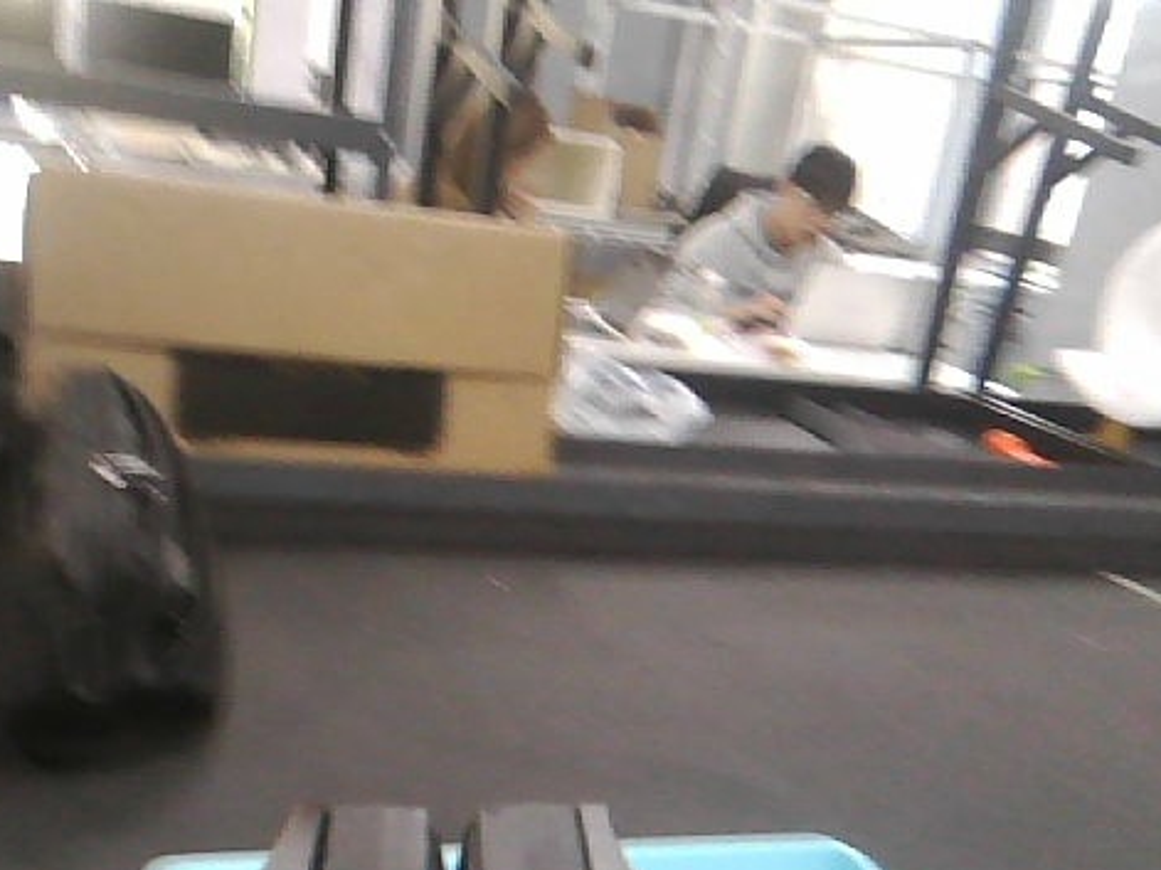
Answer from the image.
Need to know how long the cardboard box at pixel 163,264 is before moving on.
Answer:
0.461 m.
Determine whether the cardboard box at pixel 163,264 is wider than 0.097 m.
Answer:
Yes.
